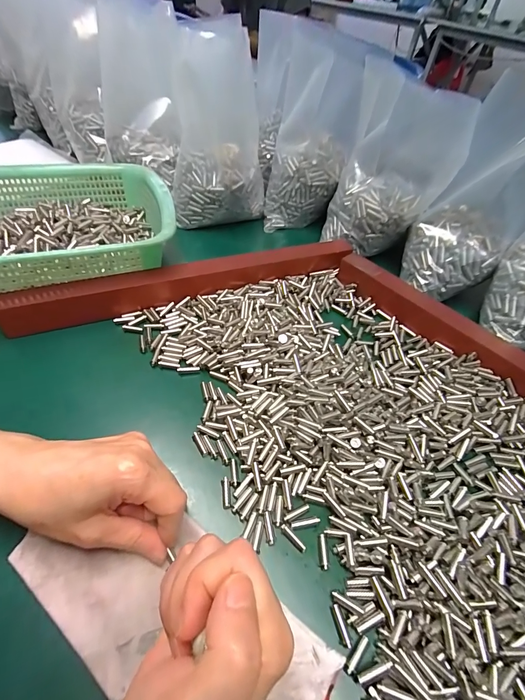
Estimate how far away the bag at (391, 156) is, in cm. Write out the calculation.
Edges: (412, 76), (366, 256)
Physical span ≈ 23.7 cm
Span in the image = sqrt((412 - 366)^2 + (256 - 76)^2) = 186 px
Focal length ≈ 330 px
Depth = focal length * physical span / span in the image = 330 * 23.7 / 186 = 42.0 cm
